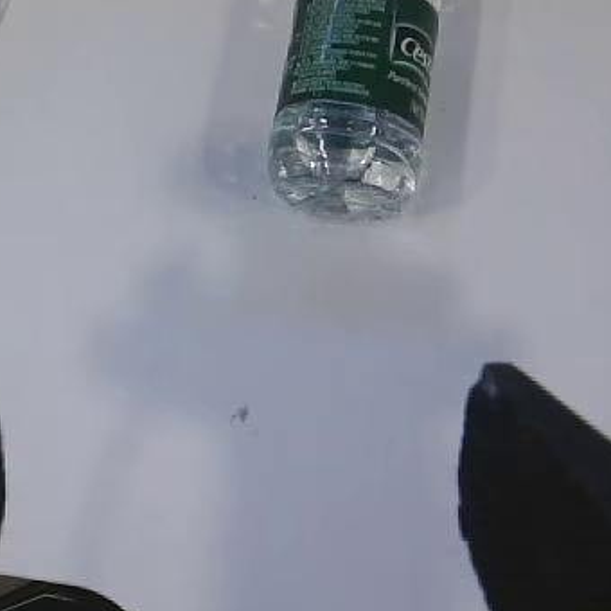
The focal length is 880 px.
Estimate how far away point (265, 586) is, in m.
0.338
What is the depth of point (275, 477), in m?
0.350
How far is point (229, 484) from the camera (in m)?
0.353
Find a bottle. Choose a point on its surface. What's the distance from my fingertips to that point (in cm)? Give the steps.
Where the fingertips would meet: at (224, 394), depth ≈ 12.1 cm
Bottle: at (356, 81), depth ≈ 33.4 cm
Ahead = object depth - fingertip depth = 33.4 - 12.1 = 21.3 cm
Right of the fingertips ≈ 4.8 cm
Down from the fingertips ≈ -7.4 cm
Total distance = sqrt(ahead^2 + right^2 + down^2) = sqrt(21.3^2 + 4.8^2 + (-7.4)^2) = 23.1 cm
